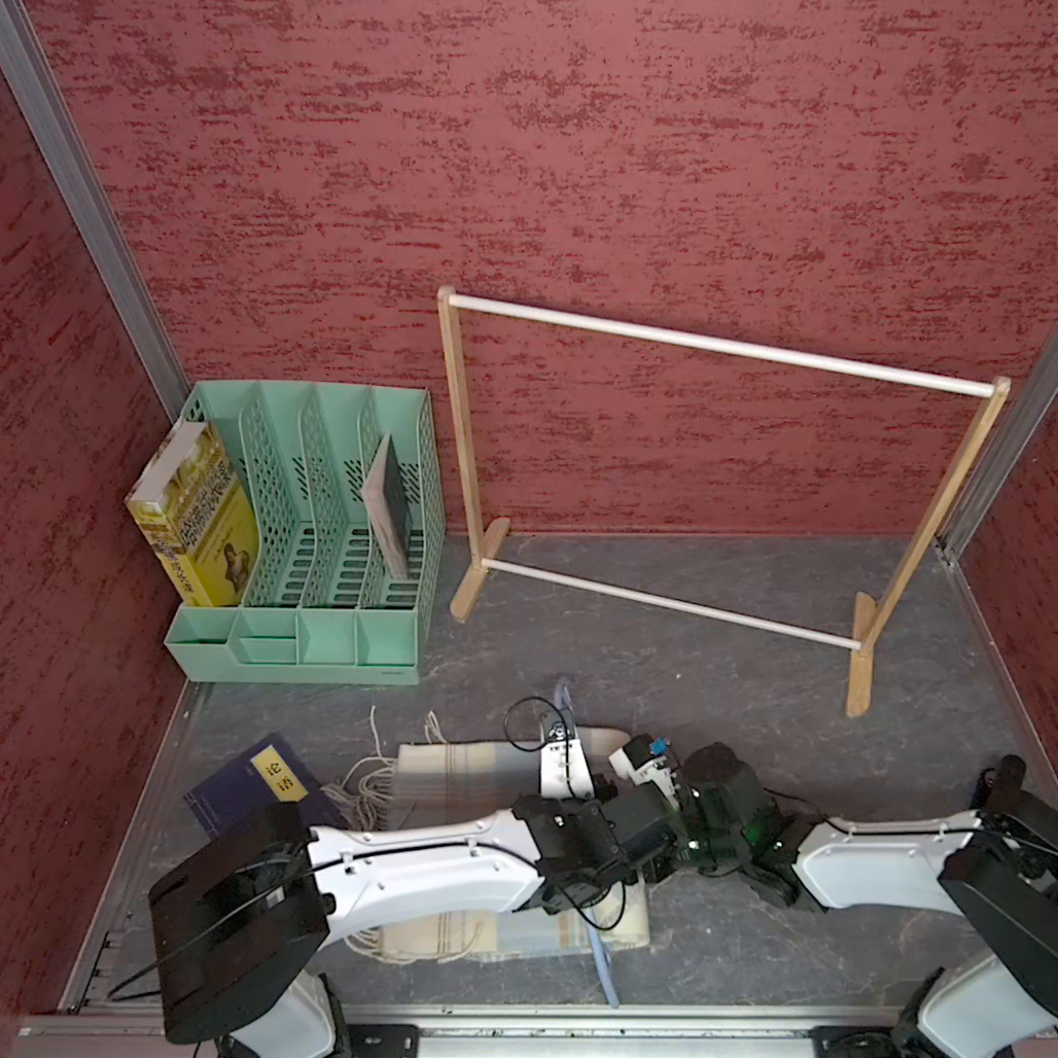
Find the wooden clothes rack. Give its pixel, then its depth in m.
(487, 535), 1.225 m
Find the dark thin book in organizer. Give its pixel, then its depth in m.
(384, 495), 1.028 m
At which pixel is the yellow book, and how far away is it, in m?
(190, 504), 0.957 m
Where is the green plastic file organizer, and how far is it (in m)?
(318, 615), 1.021 m
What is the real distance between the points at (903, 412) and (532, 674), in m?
0.663
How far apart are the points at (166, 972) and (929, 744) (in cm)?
92.0
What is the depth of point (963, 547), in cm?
125.4
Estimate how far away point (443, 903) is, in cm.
52.1
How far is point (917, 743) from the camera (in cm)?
100.5
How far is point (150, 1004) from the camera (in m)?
0.793
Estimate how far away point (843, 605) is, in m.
1.153
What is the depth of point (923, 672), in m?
1.076
